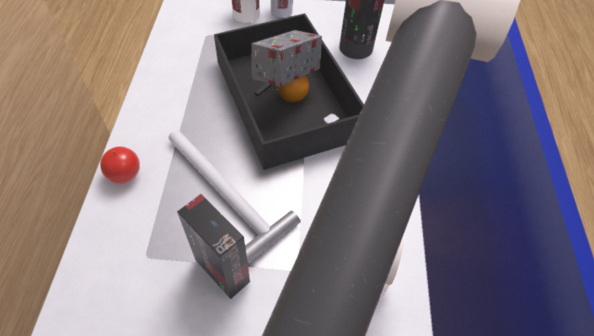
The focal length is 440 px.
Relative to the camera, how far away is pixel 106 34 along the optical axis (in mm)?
2358

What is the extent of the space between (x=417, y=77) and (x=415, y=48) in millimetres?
25

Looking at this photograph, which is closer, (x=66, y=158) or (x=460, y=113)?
(x=460, y=113)

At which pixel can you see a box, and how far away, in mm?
(286, 57), 759 mm

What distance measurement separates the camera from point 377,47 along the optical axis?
3.277 feet

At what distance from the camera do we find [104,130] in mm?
1567

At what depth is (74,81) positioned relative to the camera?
4.391 feet

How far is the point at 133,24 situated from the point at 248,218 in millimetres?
2076

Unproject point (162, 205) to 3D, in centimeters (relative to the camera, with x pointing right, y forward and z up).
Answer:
(-23.0, 75.1, -6.3)

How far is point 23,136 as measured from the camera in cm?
110.9

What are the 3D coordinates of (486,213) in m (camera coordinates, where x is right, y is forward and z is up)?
(0.308, 0.736, -0.074)

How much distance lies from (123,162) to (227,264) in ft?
0.954

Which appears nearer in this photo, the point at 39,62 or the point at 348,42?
the point at 348,42

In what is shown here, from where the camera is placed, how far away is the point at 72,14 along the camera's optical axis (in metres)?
2.441

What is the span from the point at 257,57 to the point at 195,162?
0.214 meters

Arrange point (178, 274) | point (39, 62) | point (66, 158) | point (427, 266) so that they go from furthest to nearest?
point (66, 158)
point (39, 62)
point (427, 266)
point (178, 274)

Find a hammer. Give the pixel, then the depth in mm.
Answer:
(238, 201), 731 mm

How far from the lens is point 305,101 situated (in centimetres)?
89.4

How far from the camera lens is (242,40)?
3.041 feet
